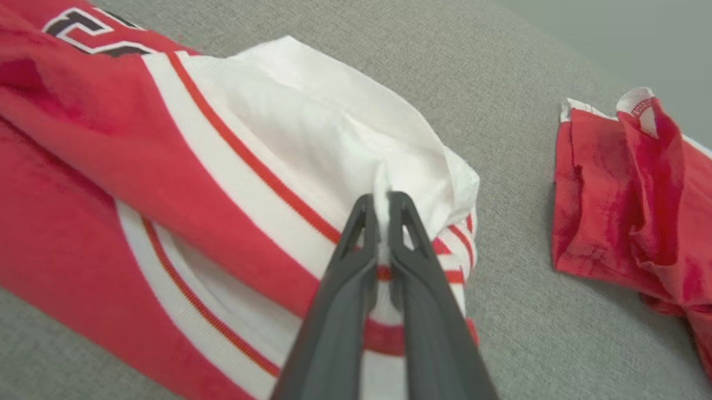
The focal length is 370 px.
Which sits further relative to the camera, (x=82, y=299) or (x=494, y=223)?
(x=494, y=223)

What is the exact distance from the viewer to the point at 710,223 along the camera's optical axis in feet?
0.57

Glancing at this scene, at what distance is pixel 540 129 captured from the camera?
245 mm

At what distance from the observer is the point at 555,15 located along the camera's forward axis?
21.85 inches

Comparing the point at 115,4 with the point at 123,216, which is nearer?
the point at 123,216

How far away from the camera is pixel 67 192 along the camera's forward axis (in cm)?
14.6

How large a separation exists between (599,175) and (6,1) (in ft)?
1.02

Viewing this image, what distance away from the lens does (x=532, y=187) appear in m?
0.22

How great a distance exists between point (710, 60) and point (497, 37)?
0.46m

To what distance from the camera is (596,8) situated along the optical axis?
51.9cm

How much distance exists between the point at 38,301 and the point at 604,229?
24.8 cm

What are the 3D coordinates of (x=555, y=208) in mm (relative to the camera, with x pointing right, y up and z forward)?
(111, -5, 200)

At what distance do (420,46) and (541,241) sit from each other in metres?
0.15

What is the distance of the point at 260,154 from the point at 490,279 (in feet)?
0.41

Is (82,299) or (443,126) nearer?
(82,299)

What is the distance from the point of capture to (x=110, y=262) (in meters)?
0.14

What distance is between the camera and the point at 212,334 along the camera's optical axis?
0.13 meters

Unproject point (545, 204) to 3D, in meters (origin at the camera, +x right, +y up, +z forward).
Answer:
(0.113, -0.003, 0.215)

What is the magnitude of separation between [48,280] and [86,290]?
0.01 metres

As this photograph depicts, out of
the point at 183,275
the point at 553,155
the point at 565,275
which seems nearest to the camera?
the point at 183,275

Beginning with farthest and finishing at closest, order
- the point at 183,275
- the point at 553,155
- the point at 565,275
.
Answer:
the point at 553,155 > the point at 565,275 > the point at 183,275

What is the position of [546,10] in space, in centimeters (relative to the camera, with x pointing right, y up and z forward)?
(30.8, 30.6, 55.7)

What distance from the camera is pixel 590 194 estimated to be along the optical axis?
0.19 m
